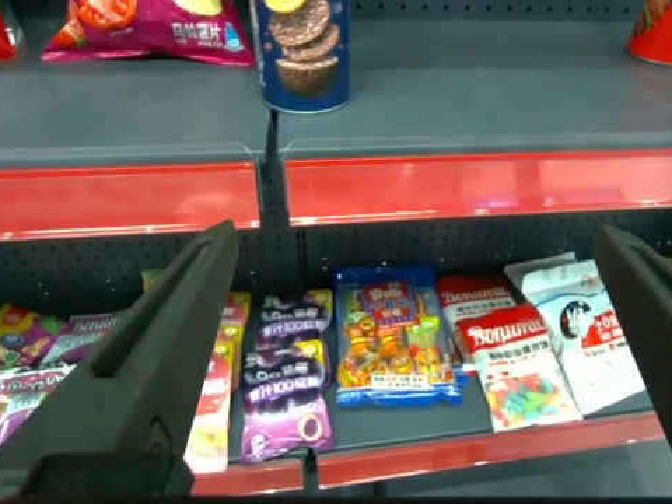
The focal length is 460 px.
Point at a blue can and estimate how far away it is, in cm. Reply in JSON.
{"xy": [303, 49], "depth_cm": 29.3}
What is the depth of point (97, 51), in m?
0.380
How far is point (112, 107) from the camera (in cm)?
31.4
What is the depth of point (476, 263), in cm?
79.7
